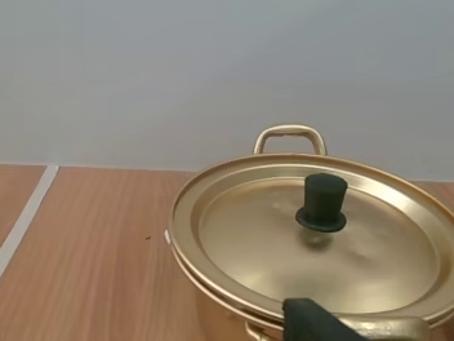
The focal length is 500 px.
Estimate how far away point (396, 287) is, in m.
0.245
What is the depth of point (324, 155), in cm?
34.8
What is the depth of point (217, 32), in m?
0.422
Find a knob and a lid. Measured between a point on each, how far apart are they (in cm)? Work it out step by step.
Knob: at (325, 190), depth: about 26.8 cm
Lid: at (271, 229), depth: about 28.1 cm
Gap in the image plane: about 3.4 cm
Depth gap = 28.1 - 26.8 = 1.3 cm
Distance = sqrt(gap in the image plane^2 + depth gap^2) = sqrt(3.4^2 + 1.3^2) = 3.6 cm
